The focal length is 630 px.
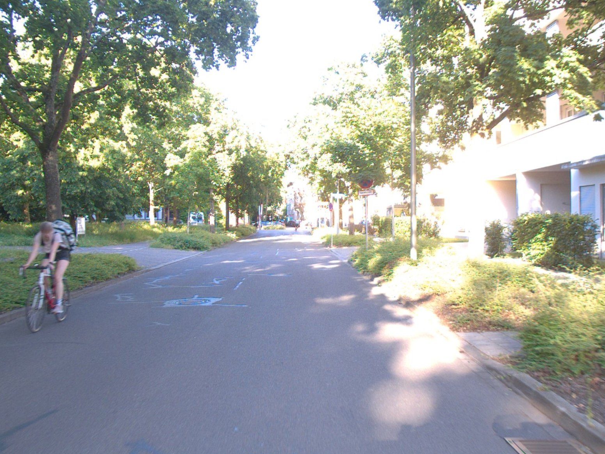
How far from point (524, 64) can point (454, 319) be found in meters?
4.74

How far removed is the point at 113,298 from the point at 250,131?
39072 mm

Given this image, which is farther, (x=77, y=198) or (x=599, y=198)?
(x=77, y=198)

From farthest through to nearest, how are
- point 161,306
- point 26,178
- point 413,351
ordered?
point 26,178 > point 161,306 > point 413,351

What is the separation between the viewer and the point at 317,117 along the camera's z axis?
3813cm

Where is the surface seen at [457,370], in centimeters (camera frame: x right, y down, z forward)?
(167, 148, 679)

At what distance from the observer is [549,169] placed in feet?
102

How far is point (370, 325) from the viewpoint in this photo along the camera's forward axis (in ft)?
31.6

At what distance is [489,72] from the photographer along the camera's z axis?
42.8ft

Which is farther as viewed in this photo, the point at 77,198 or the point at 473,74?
the point at 77,198

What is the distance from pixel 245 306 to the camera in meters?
11.7

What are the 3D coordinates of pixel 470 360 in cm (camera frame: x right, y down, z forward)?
(196, 149, 734)

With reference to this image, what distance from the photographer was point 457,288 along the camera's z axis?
11.2m

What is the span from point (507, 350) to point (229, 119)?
1766 inches

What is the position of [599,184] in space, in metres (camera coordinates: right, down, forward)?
(11.14, -1.52, 23.50)

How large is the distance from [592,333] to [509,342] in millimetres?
1734

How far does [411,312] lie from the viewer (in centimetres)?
1097

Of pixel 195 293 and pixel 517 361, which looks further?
pixel 195 293

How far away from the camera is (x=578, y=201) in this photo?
2529 cm

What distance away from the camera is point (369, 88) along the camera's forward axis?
3856 centimetres

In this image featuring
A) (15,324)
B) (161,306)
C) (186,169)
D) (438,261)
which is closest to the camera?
(15,324)

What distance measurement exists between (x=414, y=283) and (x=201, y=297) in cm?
444

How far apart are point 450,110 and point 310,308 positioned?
7.25 metres
